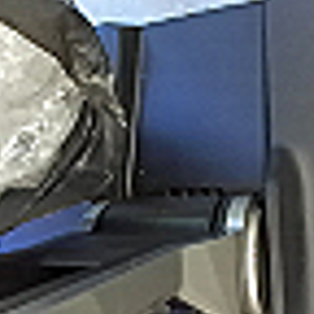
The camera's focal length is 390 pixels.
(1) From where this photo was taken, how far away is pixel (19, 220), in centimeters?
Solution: approx. 33 cm
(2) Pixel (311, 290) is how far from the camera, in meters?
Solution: approx. 0.36 m
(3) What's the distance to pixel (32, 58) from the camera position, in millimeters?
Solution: approx. 285 mm
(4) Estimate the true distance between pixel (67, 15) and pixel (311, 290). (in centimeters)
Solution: approx. 31 cm
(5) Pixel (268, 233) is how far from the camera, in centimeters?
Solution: approx. 35 cm
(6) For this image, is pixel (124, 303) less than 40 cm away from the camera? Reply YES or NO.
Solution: YES
